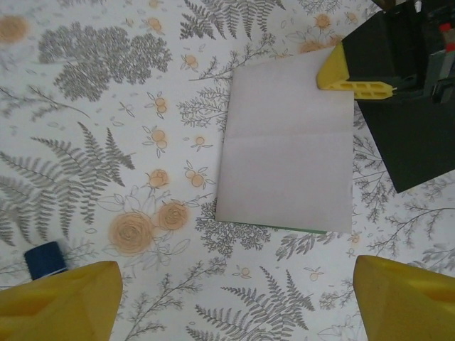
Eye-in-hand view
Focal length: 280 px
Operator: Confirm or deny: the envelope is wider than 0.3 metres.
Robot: No.
